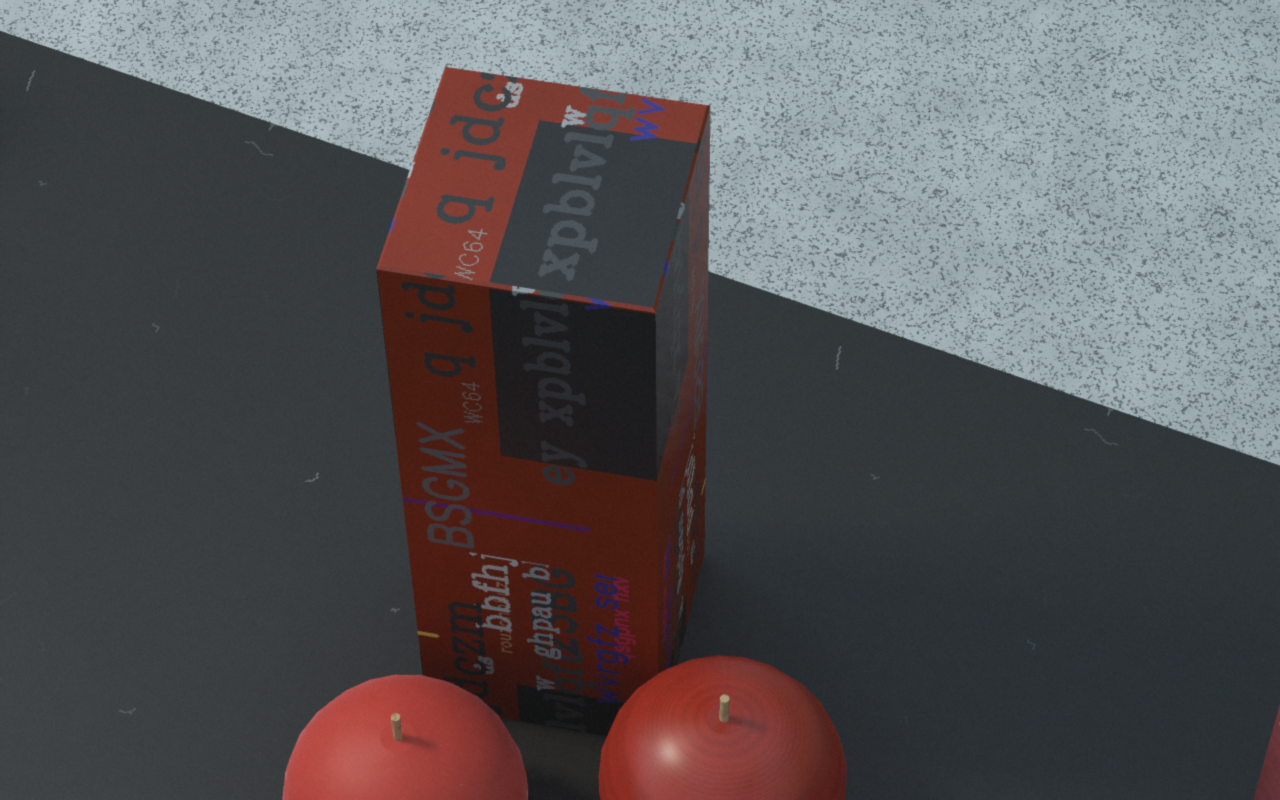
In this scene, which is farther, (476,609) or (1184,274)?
(1184,274)

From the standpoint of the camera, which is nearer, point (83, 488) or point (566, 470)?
point (566, 470)

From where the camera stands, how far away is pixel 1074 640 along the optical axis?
955 mm

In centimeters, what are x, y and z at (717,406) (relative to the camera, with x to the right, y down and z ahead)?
(2.5, 0.2, 101.0)

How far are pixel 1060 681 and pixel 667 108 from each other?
23.7cm

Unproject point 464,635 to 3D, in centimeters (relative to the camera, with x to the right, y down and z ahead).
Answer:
(-5.0, 6.7, 90.7)

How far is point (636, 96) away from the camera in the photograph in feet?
2.684

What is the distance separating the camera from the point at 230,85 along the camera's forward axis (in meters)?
1.979

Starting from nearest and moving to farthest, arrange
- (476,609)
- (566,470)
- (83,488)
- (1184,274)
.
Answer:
(566,470)
(476,609)
(83,488)
(1184,274)

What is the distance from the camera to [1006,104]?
196.3cm

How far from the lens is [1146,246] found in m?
1.892

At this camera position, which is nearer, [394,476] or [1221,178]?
[394,476]

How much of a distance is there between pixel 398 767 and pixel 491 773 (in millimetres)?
26

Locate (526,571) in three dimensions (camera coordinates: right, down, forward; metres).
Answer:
(-0.031, 0.047, 0.875)

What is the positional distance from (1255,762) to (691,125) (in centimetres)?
26.9

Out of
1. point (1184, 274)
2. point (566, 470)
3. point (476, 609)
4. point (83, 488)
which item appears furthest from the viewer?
point (1184, 274)

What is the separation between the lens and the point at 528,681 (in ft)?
3.017

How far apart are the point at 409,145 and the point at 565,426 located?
1146 millimetres

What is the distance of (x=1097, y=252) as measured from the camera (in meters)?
1.889

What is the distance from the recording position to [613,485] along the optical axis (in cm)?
83.5

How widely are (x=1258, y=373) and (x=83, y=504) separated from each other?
3.271 ft

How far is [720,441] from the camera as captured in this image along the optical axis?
1002 mm

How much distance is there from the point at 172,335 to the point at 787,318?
0.200m
